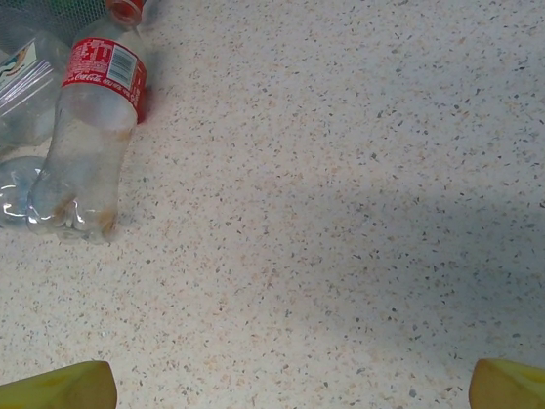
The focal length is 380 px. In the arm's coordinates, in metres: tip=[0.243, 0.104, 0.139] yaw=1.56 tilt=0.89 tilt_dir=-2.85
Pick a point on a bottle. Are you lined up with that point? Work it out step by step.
Bottle: at (1, 185)
Going straight down, the gripper lands at: (374, 385)
Gap right in the image ≈ -0.266 m
Gap up in the image ≈ 0.146 m
Image right, in the arm's axes = (cos(yaw), sin(yaw)) = (cos(1.56), sin(1.56)) = (0.011, 1.000)
Image up, in the arm's axes = (-sin(yaw), cos(yaw)) = (-1.000, 0.011)
Move = gap right * image right + gap up * image up = -0.266 * (0.011, 1.000) + 0.146 * (-1.000, 0.011) = (-0.149, -0.264) m
Target = tip + move = (0.243, 0.104) + (-0.149, -0.264) = (0.094, -0.160) m
Length of the move = sqrt((-0.149)^2 + (-0.264)^2) = 0.303 m
Lined up (within 0.02 m)? 0.303 >= 0.02, so no
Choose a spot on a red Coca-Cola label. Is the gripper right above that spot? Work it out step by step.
Red Coca-Cola label: at (101, 62)
Going straight down, the gripper lands at: (374, 385)
Gap right in the image ≈ -0.184 m
Gap up in the image ≈ 0.240 m
Image right, in the arm's axes = (cos(yaw), sin(yaw)) = (cos(1.56), sin(1.56)) = (0.011, 1.000)
Image up, in the arm's axes = (-sin(yaw), cos(yaw)) = (-1.000, 0.011)
Move = gap right * image right + gap up * image up = -0.184 * (0.011, 1.000) + 0.240 * (-1.000, 0.011) = (-0.242, -0.181) m
Target = tip + move = (0.243, 0.104) + (-0.242, -0.181) = (0.001, -0.077) m
Length of the move = sqrt((-0.242)^2 + (-0.181)^2) = 0.302 m
Lined up (within 0.02 m)? 0.302 >= 0.02, so no
